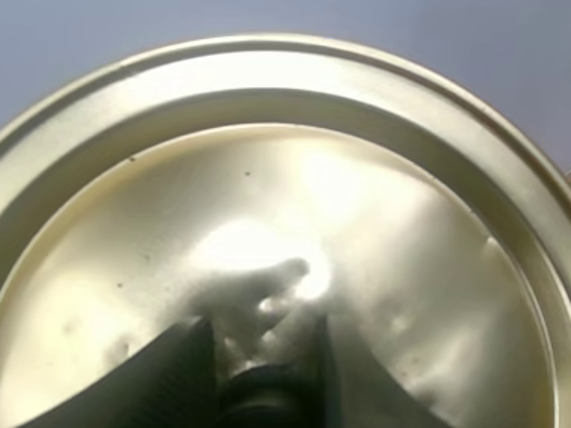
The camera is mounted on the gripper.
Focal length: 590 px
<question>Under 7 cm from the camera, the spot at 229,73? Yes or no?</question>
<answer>no</answer>
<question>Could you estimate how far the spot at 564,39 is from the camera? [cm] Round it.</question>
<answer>43 cm</answer>
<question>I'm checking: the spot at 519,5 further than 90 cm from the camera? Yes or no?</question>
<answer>no</answer>
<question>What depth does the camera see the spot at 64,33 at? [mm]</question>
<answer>255 mm</answer>
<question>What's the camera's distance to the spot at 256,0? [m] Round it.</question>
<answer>0.29 m</answer>
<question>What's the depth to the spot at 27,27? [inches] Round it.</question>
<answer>10 in</answer>
